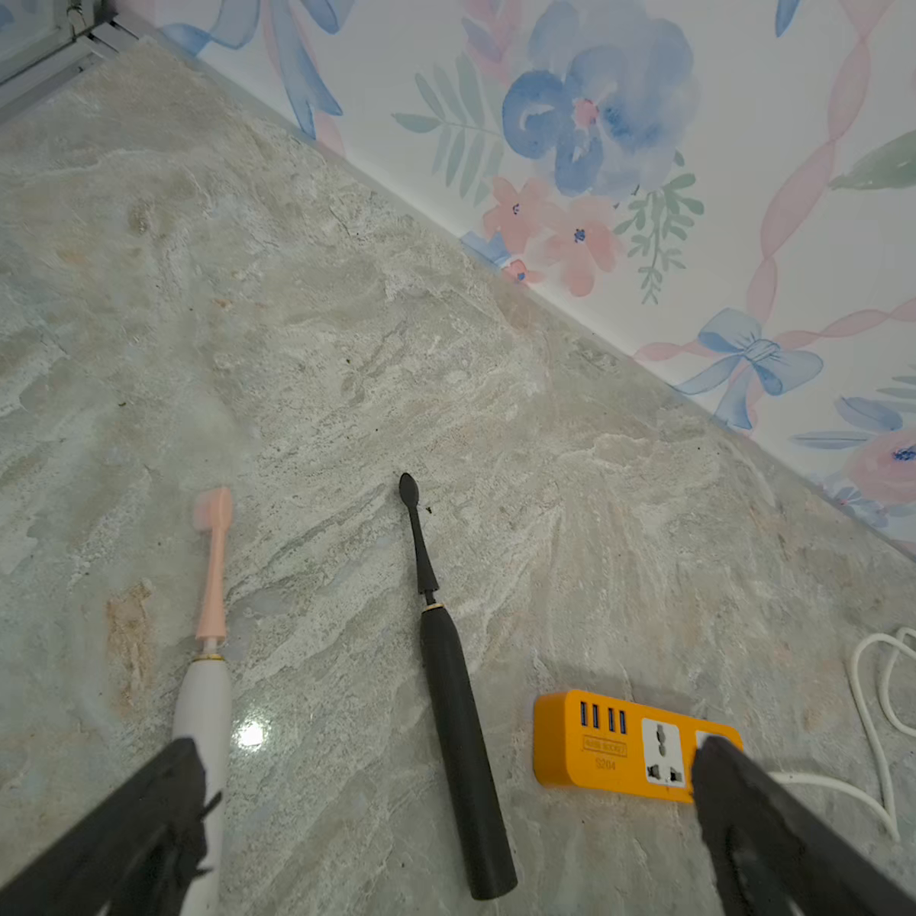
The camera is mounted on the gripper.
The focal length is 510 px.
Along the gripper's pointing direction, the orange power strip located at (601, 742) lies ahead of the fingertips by 0.14 metres.
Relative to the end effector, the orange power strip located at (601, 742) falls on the right.
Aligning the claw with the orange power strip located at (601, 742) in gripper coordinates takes 0.09 metres to the right and 0.19 metres down.
